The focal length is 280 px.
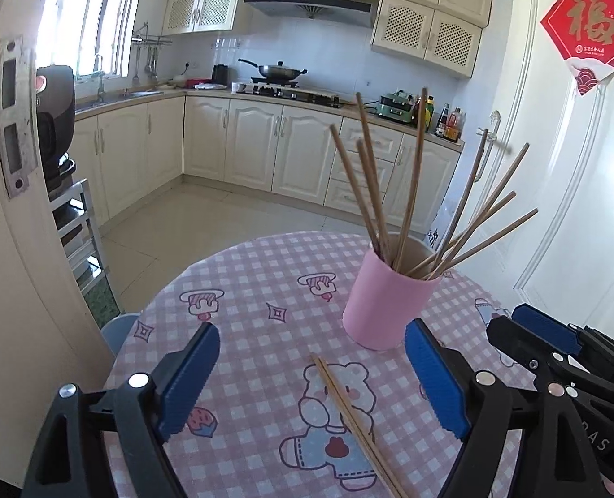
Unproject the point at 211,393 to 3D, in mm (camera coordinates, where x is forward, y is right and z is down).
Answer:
(213, -87, 129)

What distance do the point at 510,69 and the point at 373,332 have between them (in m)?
0.868

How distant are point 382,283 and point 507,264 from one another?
52.9cm

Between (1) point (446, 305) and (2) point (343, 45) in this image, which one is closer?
(1) point (446, 305)

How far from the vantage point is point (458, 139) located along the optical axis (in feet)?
5.214

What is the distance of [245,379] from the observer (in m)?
0.233

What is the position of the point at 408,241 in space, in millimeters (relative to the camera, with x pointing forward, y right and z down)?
(287, 110, -8)

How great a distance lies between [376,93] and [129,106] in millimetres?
1780

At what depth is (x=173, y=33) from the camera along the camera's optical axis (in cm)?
163.6

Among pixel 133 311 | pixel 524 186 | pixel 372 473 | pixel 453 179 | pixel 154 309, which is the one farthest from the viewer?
pixel 453 179

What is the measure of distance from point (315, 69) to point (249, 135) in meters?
0.807

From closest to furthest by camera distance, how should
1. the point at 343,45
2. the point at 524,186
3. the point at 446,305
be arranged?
1. the point at 446,305
2. the point at 524,186
3. the point at 343,45

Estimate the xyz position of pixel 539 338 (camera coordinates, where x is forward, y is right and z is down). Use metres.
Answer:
(0.104, 0.124, 0.048)

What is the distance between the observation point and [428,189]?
1.722 m

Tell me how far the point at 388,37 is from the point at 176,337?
81.02 inches

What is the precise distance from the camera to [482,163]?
2.294 ft

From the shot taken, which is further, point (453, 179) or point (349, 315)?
point (453, 179)

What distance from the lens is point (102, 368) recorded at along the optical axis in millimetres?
285

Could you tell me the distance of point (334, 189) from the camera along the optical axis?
189.7 cm

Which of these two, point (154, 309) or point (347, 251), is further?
point (347, 251)

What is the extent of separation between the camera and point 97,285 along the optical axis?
0.729 metres

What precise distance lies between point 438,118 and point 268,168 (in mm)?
1267

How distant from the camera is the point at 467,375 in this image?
7.1cm
